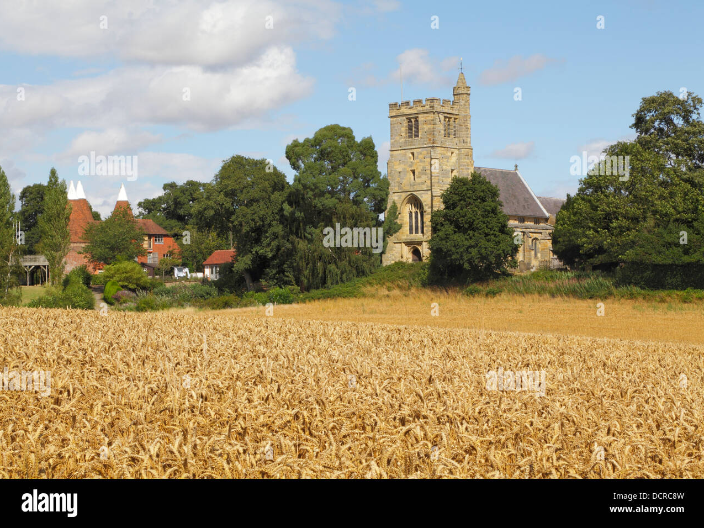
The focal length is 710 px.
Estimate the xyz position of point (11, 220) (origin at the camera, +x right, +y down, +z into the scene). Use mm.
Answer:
(-23901, -3047, 49590)

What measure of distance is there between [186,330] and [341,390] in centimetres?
970

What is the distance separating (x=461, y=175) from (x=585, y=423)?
7125cm

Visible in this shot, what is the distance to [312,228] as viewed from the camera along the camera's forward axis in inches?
2405

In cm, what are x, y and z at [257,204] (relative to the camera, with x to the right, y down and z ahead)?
(-834, -522, 6198)

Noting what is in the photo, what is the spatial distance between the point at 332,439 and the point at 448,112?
7454cm

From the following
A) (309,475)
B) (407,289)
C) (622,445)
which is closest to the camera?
(309,475)

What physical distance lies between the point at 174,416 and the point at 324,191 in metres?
55.6

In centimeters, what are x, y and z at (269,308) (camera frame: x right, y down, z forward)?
(-567, 304, 4832)

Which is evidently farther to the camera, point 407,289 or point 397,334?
point 407,289

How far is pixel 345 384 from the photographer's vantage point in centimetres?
984

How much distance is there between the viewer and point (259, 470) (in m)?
6.38

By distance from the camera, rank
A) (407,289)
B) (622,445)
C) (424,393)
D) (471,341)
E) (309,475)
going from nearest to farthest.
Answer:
(309,475), (622,445), (424,393), (471,341), (407,289)

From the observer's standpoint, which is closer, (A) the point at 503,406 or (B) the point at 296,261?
(A) the point at 503,406

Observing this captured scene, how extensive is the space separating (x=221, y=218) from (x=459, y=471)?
59661 mm

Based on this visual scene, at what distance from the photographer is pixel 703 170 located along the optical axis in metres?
54.7

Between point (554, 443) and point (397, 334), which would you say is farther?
point (397, 334)

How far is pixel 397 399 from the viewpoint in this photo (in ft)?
29.3

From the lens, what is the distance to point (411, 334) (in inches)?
809

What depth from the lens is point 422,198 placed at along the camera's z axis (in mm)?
76803

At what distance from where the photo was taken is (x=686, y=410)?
364 inches

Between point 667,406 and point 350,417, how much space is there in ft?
14.3

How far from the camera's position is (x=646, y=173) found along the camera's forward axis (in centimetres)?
5294
